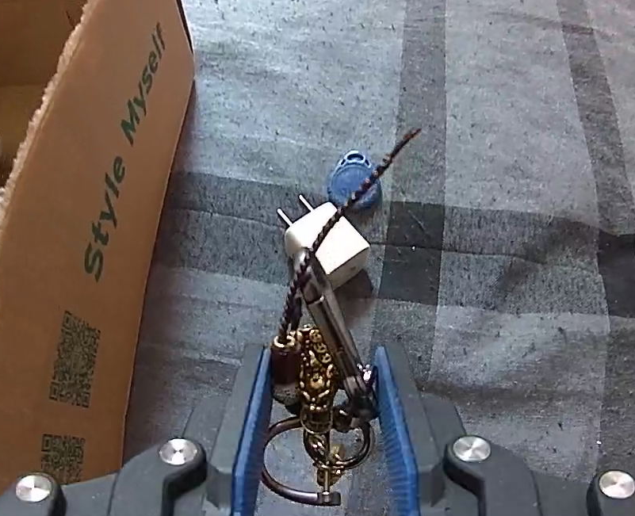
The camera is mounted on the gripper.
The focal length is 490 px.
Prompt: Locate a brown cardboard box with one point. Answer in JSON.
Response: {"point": [79, 190]}

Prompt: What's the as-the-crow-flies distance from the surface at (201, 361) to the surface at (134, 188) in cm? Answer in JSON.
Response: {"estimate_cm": 8.4}

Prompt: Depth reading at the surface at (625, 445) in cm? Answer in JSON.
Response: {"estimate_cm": 18.5}

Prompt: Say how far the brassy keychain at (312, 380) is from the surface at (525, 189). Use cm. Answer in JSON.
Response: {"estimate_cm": 17.5}

